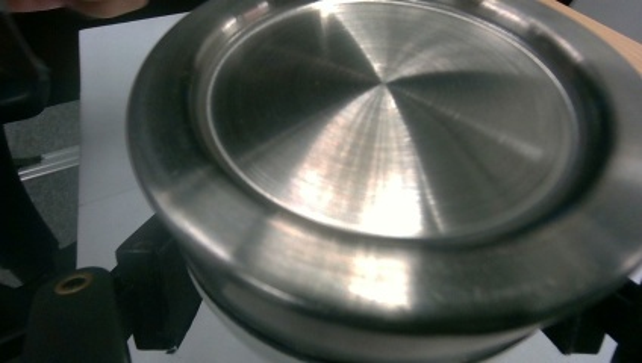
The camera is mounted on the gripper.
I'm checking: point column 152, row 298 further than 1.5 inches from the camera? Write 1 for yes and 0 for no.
1

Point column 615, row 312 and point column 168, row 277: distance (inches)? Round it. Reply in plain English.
The real-world distance between point column 615, row 312 and point column 168, row 277 is approximately 4 inches.

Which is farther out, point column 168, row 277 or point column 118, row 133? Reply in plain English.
Seen from the camera, of point column 168, row 277 and point column 118, row 133 the further one is point column 118, row 133.

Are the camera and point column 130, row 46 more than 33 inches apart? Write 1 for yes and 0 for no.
0

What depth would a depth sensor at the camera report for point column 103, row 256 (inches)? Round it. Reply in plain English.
In this image, the depth of point column 103, row 256 is roughly 8 inches.

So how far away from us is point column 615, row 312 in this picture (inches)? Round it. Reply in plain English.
The camera sees point column 615, row 312 at a depth of 3 inches.

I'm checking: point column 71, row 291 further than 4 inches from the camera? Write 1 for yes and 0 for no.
0

